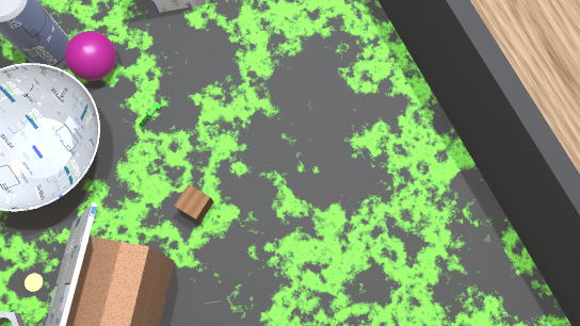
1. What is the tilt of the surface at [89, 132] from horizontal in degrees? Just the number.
49
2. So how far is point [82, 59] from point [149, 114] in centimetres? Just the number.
9.6
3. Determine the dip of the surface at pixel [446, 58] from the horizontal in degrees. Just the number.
90
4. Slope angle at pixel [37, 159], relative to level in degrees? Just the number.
0
